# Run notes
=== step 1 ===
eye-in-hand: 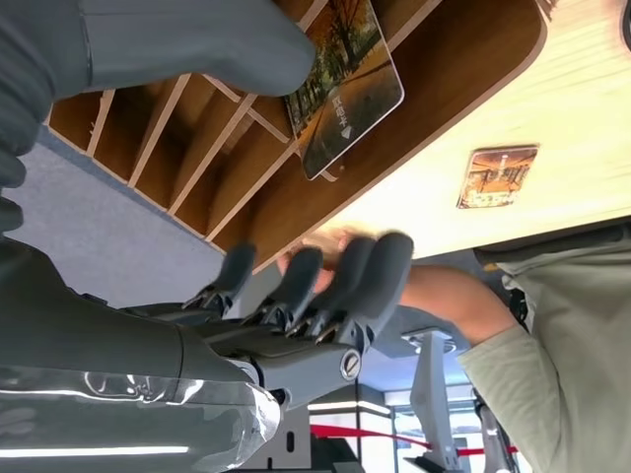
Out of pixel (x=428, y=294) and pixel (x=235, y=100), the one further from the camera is pixel (x=428, y=294).
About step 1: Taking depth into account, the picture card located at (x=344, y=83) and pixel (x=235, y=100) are 2 inches apart.
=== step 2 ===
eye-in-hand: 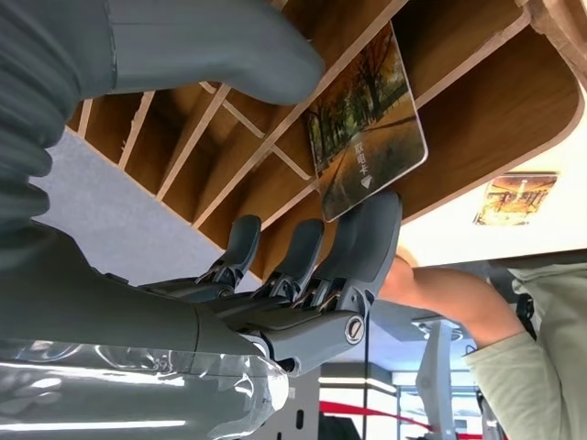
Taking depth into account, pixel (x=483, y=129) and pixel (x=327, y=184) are 2 inches apart.
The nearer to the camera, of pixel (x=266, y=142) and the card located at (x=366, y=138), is the card located at (x=366, y=138).
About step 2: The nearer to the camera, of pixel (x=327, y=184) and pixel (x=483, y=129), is pixel (x=483, y=129).
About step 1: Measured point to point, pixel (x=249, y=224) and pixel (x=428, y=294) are 18 inches apart.
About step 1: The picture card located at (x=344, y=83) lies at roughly 6 inches from the camera.
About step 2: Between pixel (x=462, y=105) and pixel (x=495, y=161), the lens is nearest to pixel (x=495, y=161).
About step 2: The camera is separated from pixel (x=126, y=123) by 9 inches.
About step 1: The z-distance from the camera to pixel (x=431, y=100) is 6 inches.
